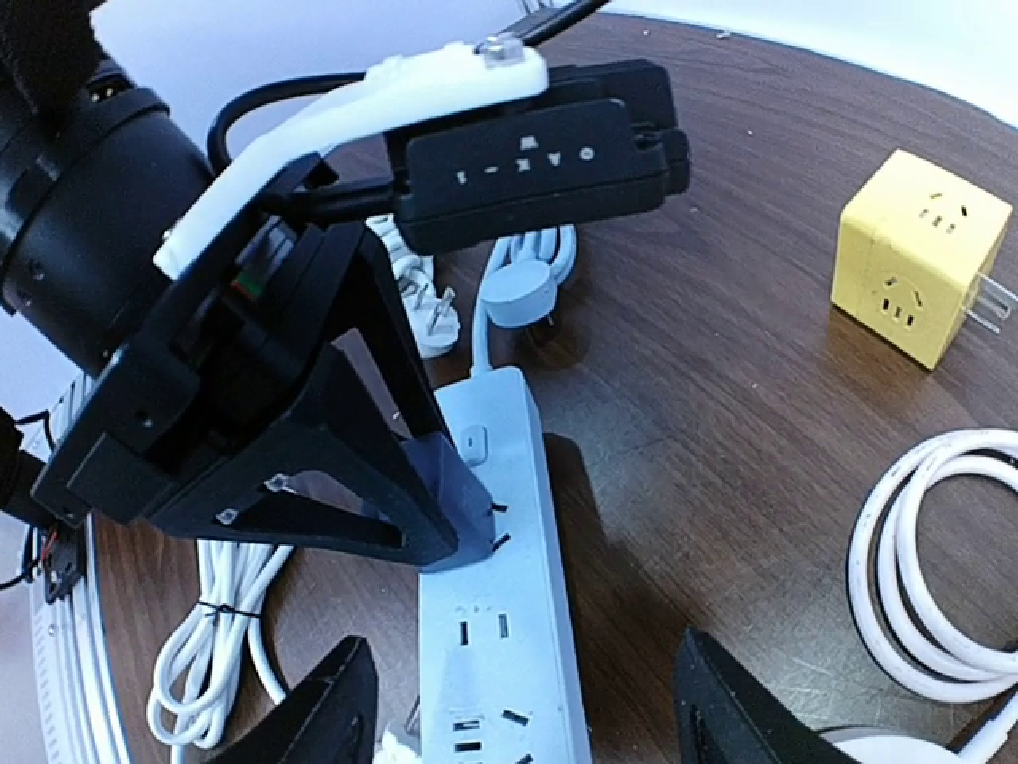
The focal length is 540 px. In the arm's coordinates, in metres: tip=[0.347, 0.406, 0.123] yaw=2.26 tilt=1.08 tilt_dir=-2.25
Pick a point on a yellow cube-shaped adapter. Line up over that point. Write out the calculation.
Yellow cube-shaped adapter: pixel (921, 257)
Spot straight below the gripper: (632, 688)
Offset right in the picture: about 0.138 m
Offset up in the picture: about 0.114 m
Picture right, in the arm's axes = (cos(yaw), sin(yaw)) = (cos(2.26), sin(2.26)) = (-0.636, 0.772)
Picture up, in the arm's axes = (-sin(yaw), cos(yaw)) = (-0.772, -0.636)
Move = offset right * picture right + offset up * picture up = 0.138 * (-0.636, 0.772) + 0.114 * (-0.772, -0.636) = (-0.176, 0.034) m
Target = tip + move = (0.347, 0.406) + (-0.176, 0.034) = (0.171, 0.440) m
Distance to move = sqrt((-0.176)^2 + 0.034^2) = 0.179 m
Lined up before moving (within 0.02 m)? 0.179 >= 0.02, so no
